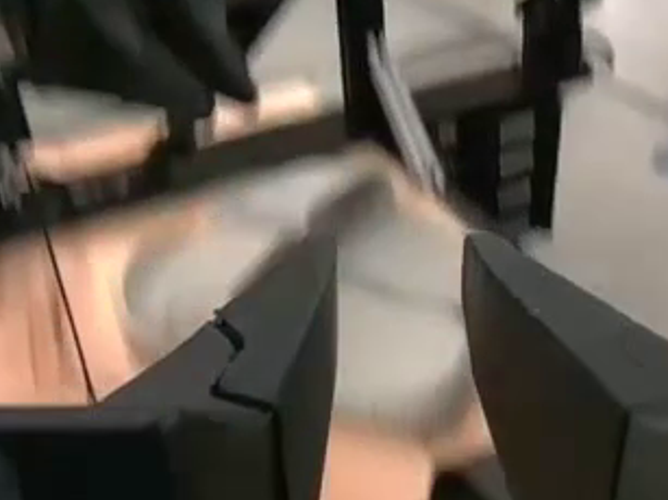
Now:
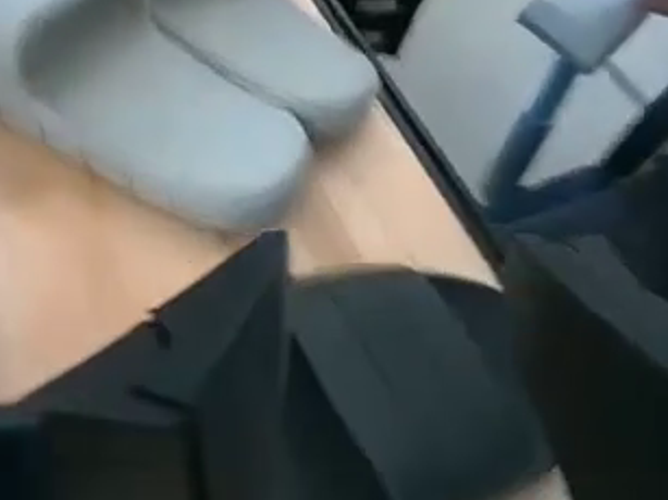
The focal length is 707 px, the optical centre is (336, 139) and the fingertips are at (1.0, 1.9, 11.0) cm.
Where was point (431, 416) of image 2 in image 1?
out of view
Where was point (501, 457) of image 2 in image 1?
out of view
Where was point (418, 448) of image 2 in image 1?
out of view
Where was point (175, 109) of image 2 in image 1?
[353, 334]
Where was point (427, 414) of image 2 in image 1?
out of view
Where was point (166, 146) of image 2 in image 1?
[349, 365]
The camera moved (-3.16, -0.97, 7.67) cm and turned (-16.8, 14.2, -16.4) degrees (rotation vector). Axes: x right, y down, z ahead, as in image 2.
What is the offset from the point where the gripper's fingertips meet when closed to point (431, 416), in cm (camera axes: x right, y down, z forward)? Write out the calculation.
In image 1: out of view, so can't triangulate
Depth by eye ≈ 25.1 cm
Right of the camera = (x − centre x) × depth ÷ focal length = (431 − 336) × 25.1 ÷ 707 = 3.4 cm
Down from the camera = (y − centre y) × depth ÷ focal length = (416 − 139) × 25.1 ÷ 707 = 9.8 cm
From the fingertips = (right, down, depth) − fingertips = (3.4, 9.8, 25.1) − (1.0, 1.9, 11.0) = (2.4, 7.9, 14.1) cm
Would closing now pinch that exact spot? no
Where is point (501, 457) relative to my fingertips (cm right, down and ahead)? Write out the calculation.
In image 1: out of view, so can't triangulate
Depth by eye ≈ 26.1 cm
Right of the camera ≈ 6.1 cm
Down from the camera ≈ 11.9 cm
From the fingertips = (right, down, depth) − fingertips = (6.1, 11.9, 26.1) − (1.0, 1.9, 11.0) = (5.1, 10.0, 15.1) cm
Would closing now pinch that exact spot? no
